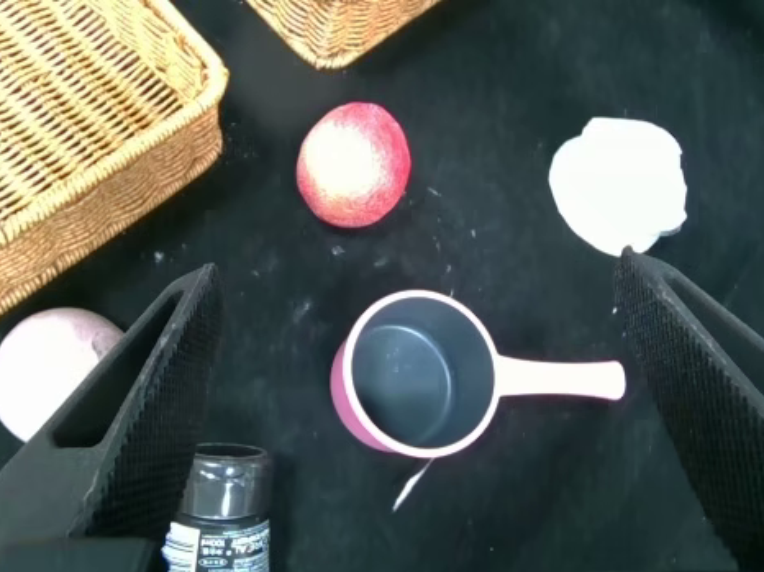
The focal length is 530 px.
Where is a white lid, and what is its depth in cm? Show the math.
Pixel: (618, 181)
Endpoints: (550, 186), (686, 186)
Size in the image = 686 - 550 = 136 px
Real size ~ 10.8 cm
Depth = focal length * real size / size in the image = 530 * 10.8 / 136 = 42.1 cm
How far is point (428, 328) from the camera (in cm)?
32.4
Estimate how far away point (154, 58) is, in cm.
32.2
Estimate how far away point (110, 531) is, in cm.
6.5
